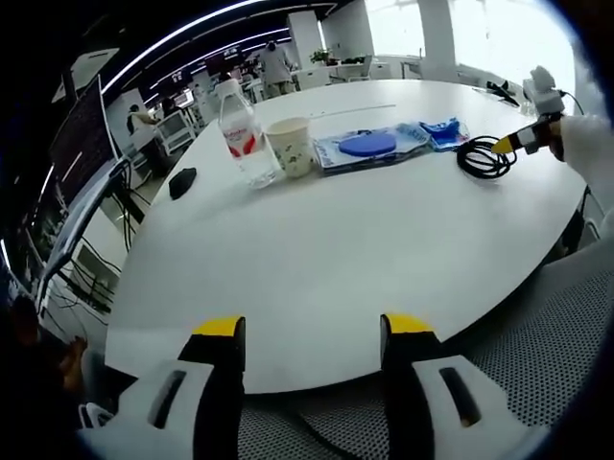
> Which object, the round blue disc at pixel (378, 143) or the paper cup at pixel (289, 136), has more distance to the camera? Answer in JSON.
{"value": "round blue disc"}
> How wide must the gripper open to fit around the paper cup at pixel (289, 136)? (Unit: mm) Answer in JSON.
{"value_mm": 57}
